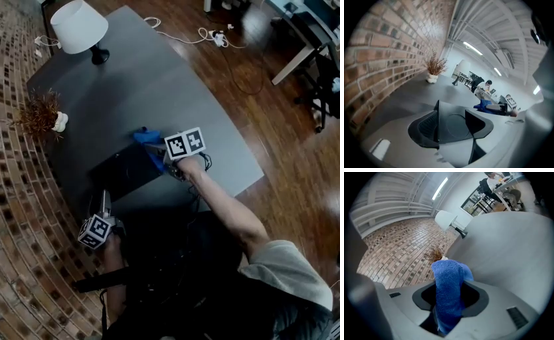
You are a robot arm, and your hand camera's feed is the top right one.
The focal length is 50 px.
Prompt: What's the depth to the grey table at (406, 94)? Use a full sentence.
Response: In camera coordinates, the grey table at (406, 94) has a depth of 20.8 cm.

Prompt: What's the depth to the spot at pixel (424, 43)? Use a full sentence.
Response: In camera coordinates, the spot at pixel (424, 43) has a depth of 49.0 cm.

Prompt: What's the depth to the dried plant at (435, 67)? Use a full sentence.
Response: In camera coordinates, the dried plant at (435, 67) has a depth of 38.9 cm.

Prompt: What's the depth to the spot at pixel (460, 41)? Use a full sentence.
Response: In camera coordinates, the spot at pixel (460, 41) has a depth of 251.2 cm.

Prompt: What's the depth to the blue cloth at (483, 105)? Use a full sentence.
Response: In camera coordinates, the blue cloth at (483, 105) has a depth of 23.0 cm.

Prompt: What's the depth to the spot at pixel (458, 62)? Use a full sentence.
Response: In camera coordinates, the spot at pixel (458, 62) has a depth of 347.4 cm.

